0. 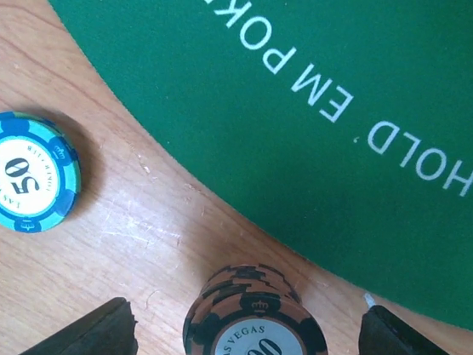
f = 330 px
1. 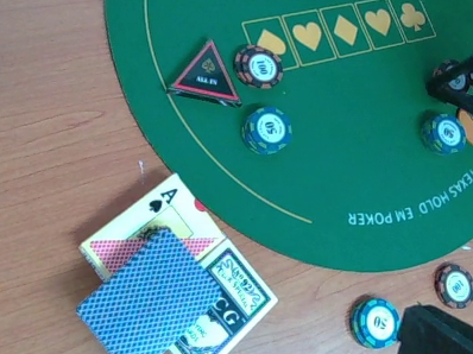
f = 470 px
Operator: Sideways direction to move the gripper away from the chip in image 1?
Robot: left
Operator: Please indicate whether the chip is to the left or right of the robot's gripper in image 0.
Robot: left
